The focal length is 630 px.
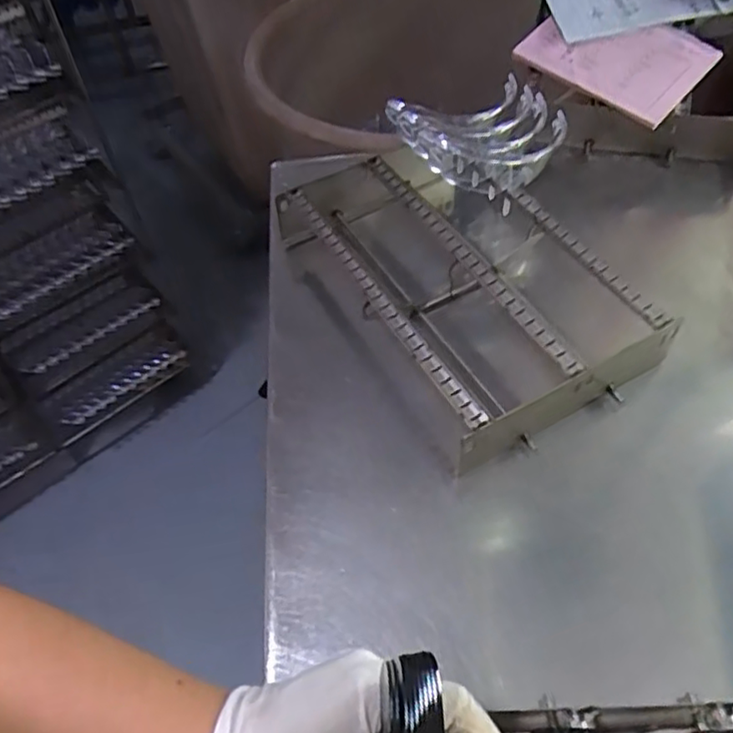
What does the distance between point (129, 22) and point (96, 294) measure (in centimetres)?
146.1

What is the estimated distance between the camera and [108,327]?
1261mm

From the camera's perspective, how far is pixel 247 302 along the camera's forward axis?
1670 mm

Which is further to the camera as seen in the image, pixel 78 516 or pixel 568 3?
pixel 78 516

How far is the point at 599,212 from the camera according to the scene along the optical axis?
725 millimetres

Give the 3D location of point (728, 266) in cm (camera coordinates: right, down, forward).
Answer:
(35.0, -9.6, 61.3)

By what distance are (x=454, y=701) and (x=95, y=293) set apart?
1154mm

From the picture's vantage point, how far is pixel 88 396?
1303 mm

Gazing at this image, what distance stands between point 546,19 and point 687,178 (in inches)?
9.20

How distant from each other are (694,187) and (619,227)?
85 mm

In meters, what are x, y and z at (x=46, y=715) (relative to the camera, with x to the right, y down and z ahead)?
(-0.148, 0.162, 0.294)

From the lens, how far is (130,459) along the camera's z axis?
151.1cm

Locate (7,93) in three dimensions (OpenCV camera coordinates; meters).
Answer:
(-0.500, -0.380, 0.884)

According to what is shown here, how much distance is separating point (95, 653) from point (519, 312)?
37.3 cm

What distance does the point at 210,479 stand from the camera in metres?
1.535

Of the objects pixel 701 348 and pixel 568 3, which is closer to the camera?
pixel 701 348

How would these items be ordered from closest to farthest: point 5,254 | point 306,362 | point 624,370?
1. point 624,370
2. point 306,362
3. point 5,254

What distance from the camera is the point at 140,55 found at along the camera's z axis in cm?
233.4

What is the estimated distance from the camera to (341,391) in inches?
21.91

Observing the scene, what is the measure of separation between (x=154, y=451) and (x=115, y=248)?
0.556 metres

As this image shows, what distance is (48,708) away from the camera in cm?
29.5

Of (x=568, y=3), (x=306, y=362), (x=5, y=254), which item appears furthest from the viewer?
(x=5, y=254)

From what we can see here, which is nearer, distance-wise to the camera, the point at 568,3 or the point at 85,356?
the point at 568,3
